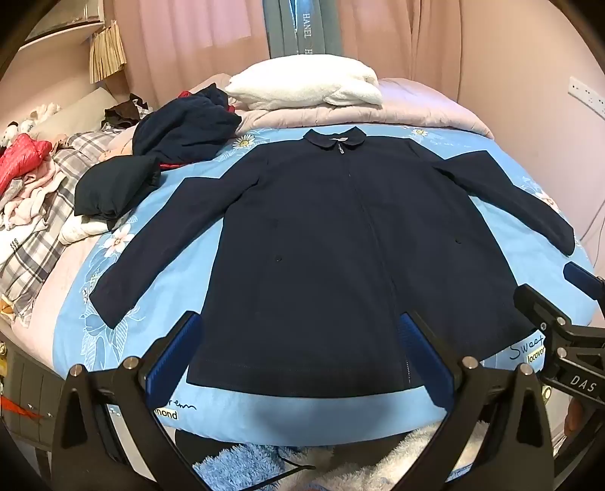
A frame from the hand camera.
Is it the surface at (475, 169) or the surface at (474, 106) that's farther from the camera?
surface at (474, 106)
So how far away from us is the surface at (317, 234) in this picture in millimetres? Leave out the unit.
355
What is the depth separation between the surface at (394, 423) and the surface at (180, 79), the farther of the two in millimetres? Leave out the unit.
786
